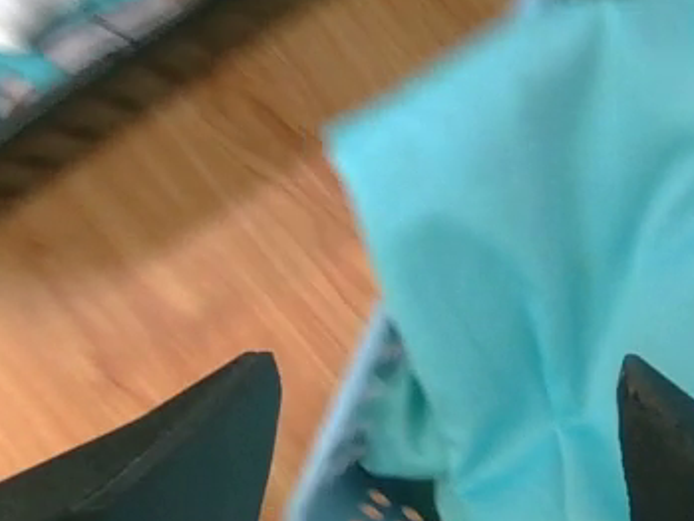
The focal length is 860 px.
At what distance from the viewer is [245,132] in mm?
370

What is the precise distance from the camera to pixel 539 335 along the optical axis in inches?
10.66

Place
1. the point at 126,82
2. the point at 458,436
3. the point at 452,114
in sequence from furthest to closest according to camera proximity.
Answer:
the point at 126,82, the point at 458,436, the point at 452,114

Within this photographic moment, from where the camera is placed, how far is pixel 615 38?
25.3cm

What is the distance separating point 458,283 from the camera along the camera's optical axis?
0.261 meters

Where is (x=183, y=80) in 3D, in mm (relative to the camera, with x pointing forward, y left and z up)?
(358, 64, 73)

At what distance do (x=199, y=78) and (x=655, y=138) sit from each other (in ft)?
0.649

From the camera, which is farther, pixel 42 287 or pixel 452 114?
pixel 42 287

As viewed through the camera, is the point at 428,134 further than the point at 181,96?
No

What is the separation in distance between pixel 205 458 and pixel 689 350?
175mm

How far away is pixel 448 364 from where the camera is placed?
0.269 m

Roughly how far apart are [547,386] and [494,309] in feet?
0.114

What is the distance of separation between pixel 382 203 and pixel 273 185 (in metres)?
0.122

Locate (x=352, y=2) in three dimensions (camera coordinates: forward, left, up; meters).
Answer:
(0.360, -0.004, 0.107)

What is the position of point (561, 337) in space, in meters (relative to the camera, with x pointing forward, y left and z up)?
(0.268, -0.069, -0.025)

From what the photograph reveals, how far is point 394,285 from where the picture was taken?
259 mm

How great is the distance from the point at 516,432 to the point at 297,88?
0.172m

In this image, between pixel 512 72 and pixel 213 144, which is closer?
pixel 512 72

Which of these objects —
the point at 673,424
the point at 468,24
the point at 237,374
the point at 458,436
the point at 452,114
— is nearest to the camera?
the point at 673,424

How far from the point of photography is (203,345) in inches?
14.72

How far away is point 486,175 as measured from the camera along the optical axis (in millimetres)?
251

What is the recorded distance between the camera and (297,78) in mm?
365
